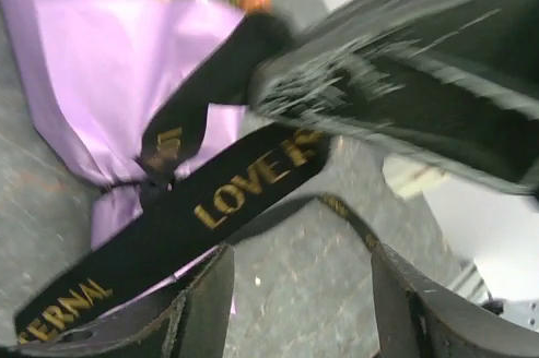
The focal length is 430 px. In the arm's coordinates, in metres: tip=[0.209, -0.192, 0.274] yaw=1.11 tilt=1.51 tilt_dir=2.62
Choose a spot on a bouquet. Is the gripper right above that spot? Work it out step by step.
Bouquet: pixel (112, 20)
Where the gripper would land: (302, 256)
Error right in the picture: about -0.077 m
Error up in the picture: about 0.223 m
Picture right, in the arm's axes = (cos(yaw), sin(yaw)) = (cos(1.11), sin(1.11)) = (0.445, 0.896)
Picture up, in the arm's axes = (-sin(yaw), cos(yaw)) = (-0.896, 0.445)
Move = error right * picture right + error up * picture up = -0.077 * (0.445, 0.896) + 0.223 * (-0.896, 0.445) = (-0.234, 0.030) m
Target = tip + move = (0.209, -0.192) + (-0.234, 0.030) = (-0.025, -0.162) m
Distance to move = sqrt((-0.234)^2 + 0.030^2) = 0.236 m
Lined up (within 0.02 m)? 0.236 >= 0.02, so no
